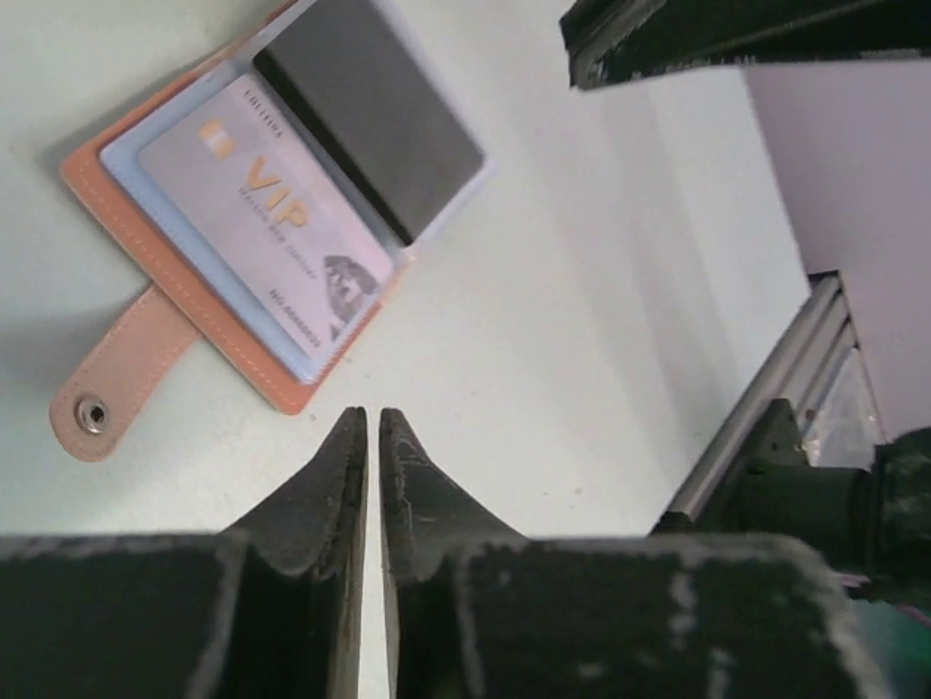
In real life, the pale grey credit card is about 8.6 cm long.
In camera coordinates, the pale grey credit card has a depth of 20.4 cm.
